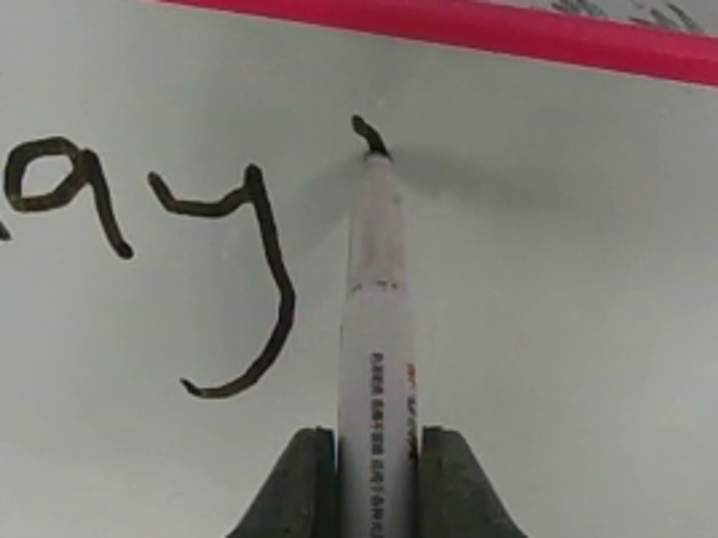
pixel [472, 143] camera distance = 6.9 in
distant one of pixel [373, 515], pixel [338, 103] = pixel [338, 103]
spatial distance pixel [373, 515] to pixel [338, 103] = 3.0 in
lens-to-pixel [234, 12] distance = 6.5 in
